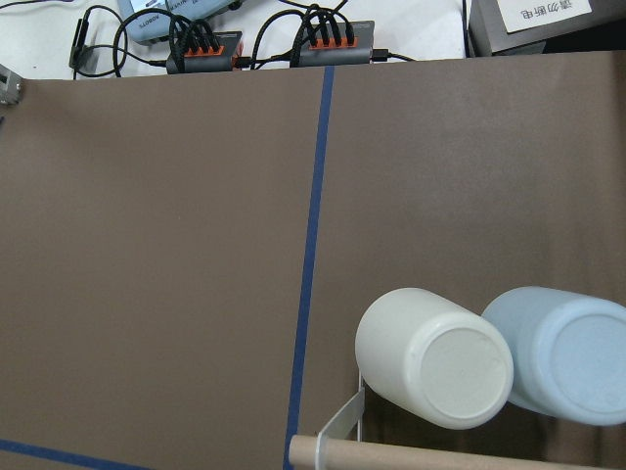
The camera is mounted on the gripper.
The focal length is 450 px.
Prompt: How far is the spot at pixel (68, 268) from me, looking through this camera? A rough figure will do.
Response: That's 0.47 m.

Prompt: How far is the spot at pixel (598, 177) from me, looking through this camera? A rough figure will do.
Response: That's 0.37 m.

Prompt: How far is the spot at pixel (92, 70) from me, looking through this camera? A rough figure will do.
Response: That's 0.65 m.

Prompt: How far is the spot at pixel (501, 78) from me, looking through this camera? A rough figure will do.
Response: That's 0.41 m.

